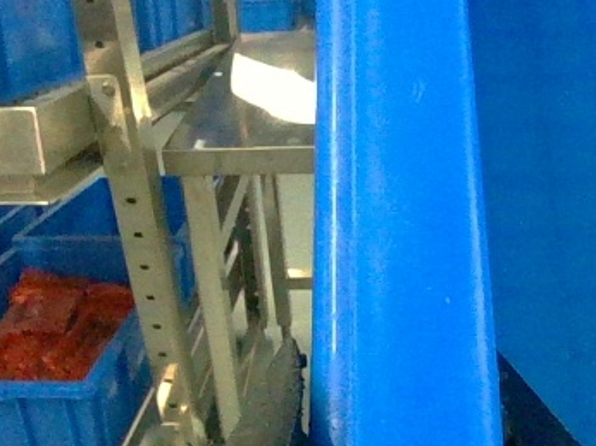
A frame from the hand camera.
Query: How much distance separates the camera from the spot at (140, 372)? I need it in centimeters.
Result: 111.4cm.
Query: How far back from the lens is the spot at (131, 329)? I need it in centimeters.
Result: 108.9cm.
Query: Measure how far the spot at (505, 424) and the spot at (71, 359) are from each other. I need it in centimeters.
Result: 125.9cm.
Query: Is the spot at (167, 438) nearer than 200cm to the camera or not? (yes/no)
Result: Yes.
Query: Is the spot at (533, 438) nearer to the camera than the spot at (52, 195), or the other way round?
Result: The spot at (533, 438).
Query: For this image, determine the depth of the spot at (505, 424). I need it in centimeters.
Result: 8.3cm.
